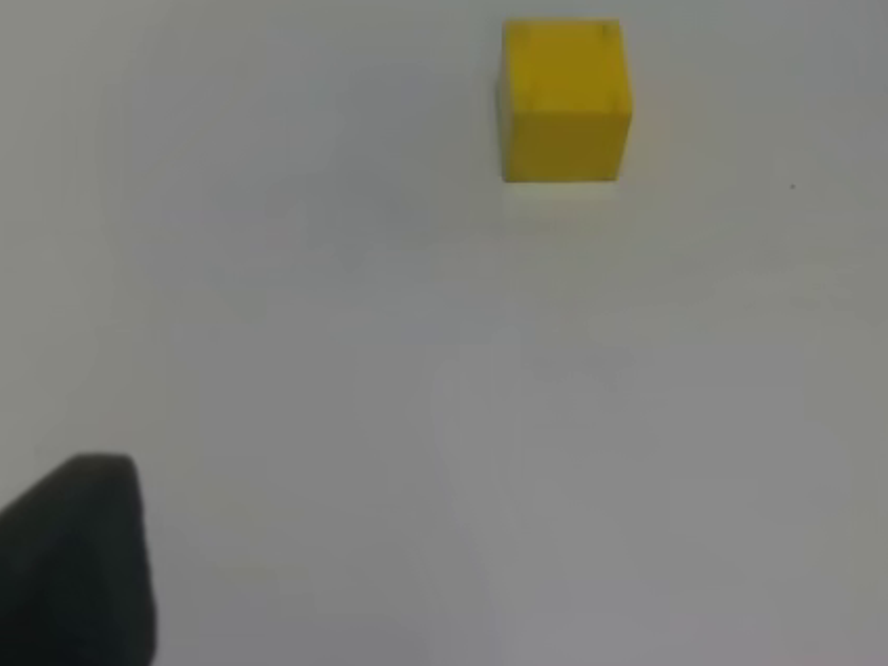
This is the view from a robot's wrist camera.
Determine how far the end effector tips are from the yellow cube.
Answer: 11.6 inches
